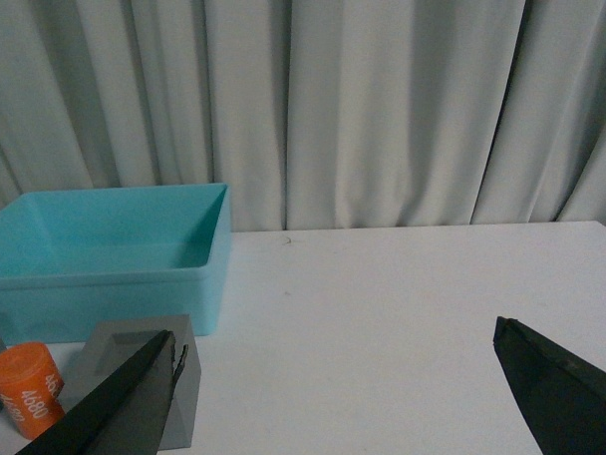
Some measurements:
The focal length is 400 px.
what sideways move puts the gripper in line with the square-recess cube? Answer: left by 3.8 inches
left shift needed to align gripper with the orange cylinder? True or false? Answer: true
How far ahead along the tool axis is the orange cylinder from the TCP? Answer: ~5.8 inches
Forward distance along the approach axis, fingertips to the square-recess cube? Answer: ~5.5 inches
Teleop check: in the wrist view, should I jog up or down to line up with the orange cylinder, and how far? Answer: down by 7.8 inches
